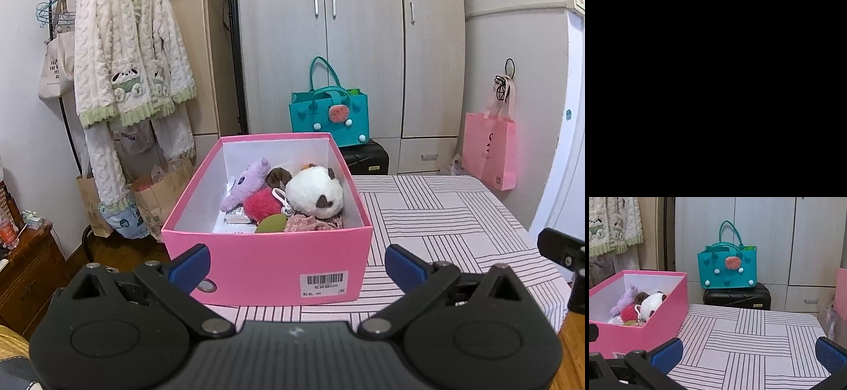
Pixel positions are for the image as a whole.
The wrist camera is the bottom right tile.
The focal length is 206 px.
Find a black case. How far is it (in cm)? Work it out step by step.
Location: (737, 297)
Edges: (704, 291), (771, 297)
Size in the image = √((771 − 704)² + (297 − 291)²) = 67 px
True size ≈ 35.2 cm
Depth = focal length × true size / size in the image = 206 × 35.2 / 67 = 108.2 cm
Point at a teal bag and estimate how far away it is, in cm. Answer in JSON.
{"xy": [728, 268], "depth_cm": 102.0}
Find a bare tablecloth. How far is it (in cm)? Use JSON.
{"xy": [751, 345], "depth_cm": 43.6}
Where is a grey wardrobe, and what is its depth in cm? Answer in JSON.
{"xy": [765, 199], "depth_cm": 109.5}
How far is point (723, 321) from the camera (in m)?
0.526
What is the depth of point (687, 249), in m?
1.169
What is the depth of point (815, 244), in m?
1.200
